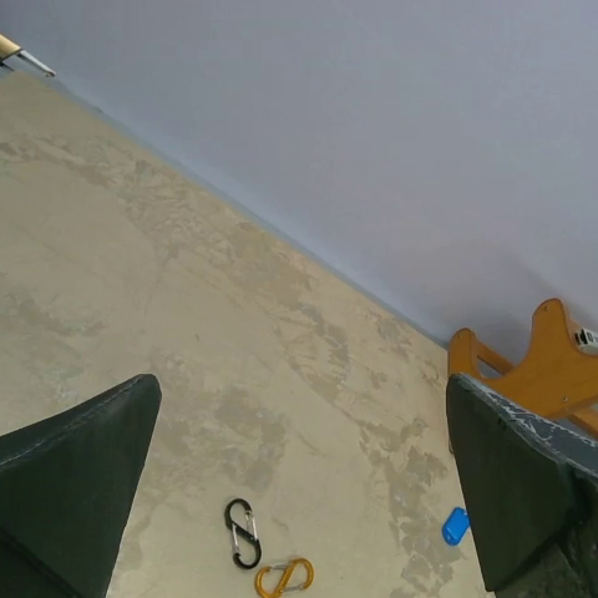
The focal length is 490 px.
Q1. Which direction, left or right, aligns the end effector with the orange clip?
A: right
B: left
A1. B

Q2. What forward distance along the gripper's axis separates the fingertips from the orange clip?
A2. 2.4 centimetres.

